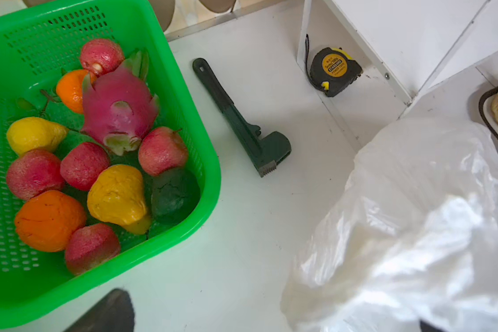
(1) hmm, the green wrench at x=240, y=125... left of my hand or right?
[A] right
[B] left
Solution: B
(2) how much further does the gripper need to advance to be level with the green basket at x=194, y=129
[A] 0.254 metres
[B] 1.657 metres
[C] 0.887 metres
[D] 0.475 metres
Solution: A
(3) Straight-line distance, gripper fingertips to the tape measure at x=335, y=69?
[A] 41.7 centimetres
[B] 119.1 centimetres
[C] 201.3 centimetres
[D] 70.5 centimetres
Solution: A
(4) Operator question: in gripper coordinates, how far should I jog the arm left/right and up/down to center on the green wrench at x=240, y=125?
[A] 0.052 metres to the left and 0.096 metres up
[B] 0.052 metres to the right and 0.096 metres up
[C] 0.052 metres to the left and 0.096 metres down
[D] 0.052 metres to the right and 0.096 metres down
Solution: C
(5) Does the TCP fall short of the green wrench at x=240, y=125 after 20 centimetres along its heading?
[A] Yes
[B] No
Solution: A
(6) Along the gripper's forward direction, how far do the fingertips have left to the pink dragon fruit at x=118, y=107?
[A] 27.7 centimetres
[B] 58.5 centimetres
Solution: A
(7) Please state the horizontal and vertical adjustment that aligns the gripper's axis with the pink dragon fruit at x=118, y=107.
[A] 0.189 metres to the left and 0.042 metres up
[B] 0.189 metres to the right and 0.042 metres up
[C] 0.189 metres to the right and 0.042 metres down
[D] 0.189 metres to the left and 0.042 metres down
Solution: D
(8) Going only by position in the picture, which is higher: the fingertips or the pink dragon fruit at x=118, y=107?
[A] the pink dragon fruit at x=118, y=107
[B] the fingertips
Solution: A
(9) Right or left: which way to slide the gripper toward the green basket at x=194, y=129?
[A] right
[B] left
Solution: B
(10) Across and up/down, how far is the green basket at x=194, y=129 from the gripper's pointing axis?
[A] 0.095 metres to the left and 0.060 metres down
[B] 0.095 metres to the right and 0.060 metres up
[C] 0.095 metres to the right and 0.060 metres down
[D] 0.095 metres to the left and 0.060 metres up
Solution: A
